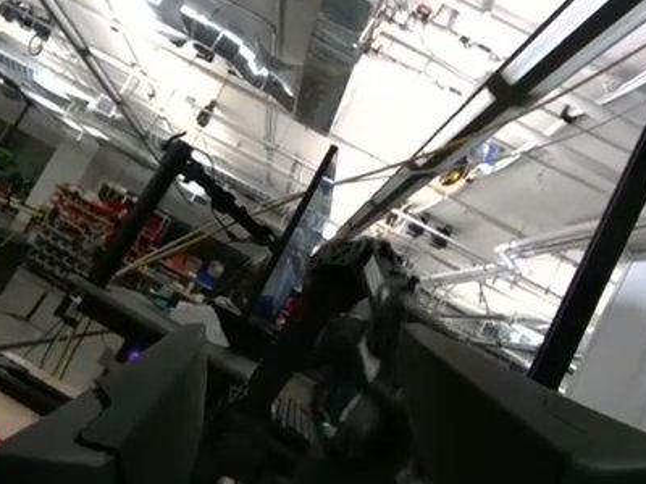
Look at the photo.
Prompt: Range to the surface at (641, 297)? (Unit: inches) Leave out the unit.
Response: 153.3

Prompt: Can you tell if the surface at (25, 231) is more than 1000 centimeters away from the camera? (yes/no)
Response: No

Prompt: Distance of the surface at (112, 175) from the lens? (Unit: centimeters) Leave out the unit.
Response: 518.9

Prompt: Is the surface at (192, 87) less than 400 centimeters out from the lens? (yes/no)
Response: No

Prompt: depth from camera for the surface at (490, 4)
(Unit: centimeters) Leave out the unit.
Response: 296.5

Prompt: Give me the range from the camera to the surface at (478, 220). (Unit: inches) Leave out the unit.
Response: 209.7

